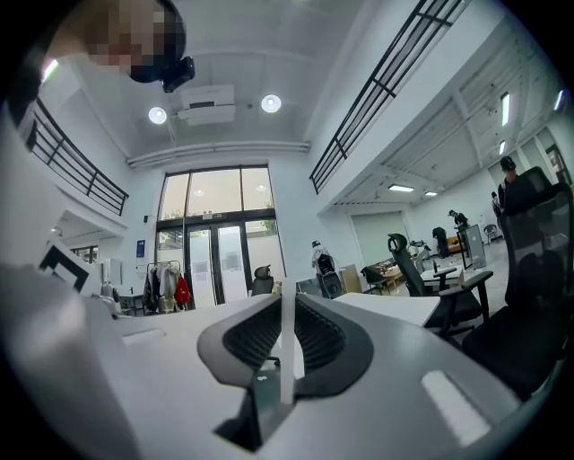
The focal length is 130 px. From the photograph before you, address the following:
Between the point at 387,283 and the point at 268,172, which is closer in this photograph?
the point at 387,283

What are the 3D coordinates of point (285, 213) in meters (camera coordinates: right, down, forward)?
(-0.102, -0.413, 3.751)

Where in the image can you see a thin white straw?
(285, 346)

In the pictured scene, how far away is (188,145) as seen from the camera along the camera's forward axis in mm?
3136

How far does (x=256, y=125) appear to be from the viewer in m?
3.75

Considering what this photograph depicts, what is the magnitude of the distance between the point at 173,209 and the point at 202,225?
3.690 ft

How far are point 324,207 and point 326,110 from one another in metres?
2.64

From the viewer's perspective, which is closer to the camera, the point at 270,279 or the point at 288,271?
the point at 270,279

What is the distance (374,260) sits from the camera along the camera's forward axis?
3.74 m

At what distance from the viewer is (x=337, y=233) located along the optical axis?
12.431 feet

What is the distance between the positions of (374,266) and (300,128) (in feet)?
16.38

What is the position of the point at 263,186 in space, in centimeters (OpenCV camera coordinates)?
(-81.7, -130.8, 410.1)

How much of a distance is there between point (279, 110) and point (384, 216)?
503.3 cm

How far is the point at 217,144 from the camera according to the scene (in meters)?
3.40

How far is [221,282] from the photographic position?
3036 mm

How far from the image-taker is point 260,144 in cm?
372.1

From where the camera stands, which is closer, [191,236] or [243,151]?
[191,236]

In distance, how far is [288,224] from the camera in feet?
12.05
